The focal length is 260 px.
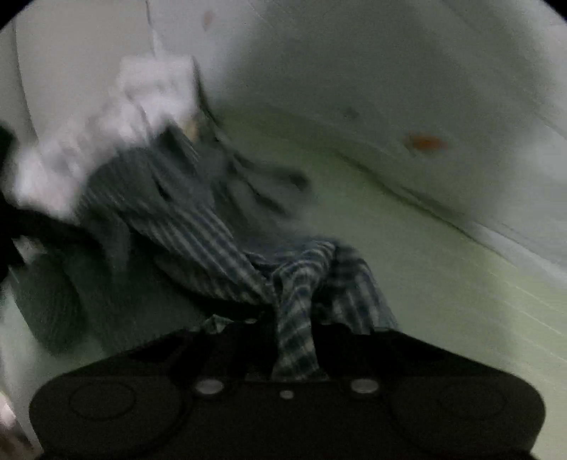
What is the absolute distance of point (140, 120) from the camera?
47.3 centimetres

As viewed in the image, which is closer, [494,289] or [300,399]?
[300,399]

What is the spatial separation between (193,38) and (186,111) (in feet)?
0.551

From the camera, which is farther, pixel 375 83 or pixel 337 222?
pixel 337 222

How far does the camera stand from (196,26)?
0.357m

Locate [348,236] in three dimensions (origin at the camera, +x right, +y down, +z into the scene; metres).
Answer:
(0.086, -0.013, 0.378)

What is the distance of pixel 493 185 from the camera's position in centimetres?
27.4

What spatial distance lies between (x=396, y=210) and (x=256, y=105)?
1.015ft

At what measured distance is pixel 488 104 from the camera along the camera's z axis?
205 millimetres

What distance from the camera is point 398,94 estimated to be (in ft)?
0.893

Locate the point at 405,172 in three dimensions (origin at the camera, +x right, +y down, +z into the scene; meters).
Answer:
(0.175, -0.110, 0.360)

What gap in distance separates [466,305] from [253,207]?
336 millimetres

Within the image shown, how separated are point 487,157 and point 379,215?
19.9cm

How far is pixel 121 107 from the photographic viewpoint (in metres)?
0.431

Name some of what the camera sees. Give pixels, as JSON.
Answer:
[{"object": "striped shirt", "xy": [198, 229]}]

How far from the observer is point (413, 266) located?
13.46 inches

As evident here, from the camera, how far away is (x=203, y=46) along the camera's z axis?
385mm

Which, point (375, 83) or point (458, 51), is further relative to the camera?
point (375, 83)
